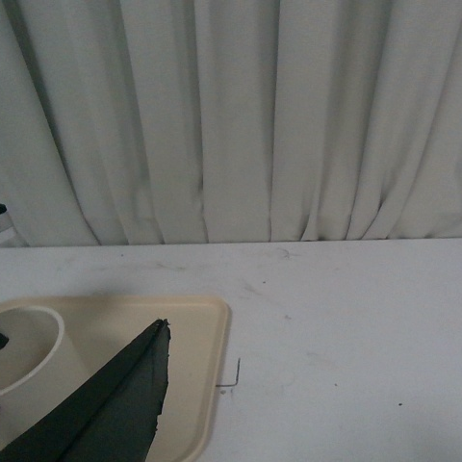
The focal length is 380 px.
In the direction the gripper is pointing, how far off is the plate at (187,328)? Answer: 27.0 cm
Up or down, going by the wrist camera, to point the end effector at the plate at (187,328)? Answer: down
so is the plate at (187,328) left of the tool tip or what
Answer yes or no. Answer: yes
